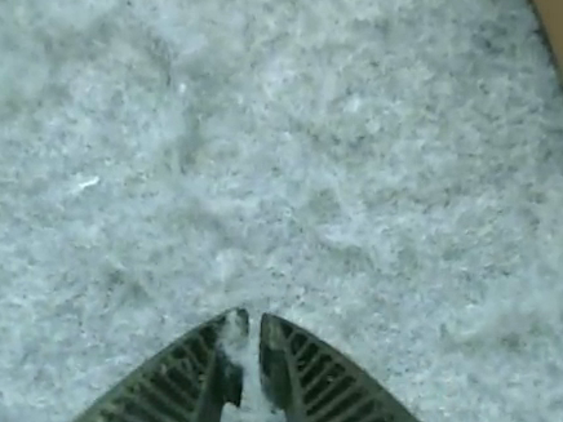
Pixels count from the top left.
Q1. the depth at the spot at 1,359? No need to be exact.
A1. 0.14 metres

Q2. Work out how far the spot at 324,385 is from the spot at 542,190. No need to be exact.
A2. 0.07 metres

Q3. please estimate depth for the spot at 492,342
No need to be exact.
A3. 0.13 metres

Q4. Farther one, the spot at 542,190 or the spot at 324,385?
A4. The spot at 542,190

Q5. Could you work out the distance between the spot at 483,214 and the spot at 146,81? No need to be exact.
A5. 0.09 metres

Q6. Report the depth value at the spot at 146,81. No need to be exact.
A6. 0.15 metres

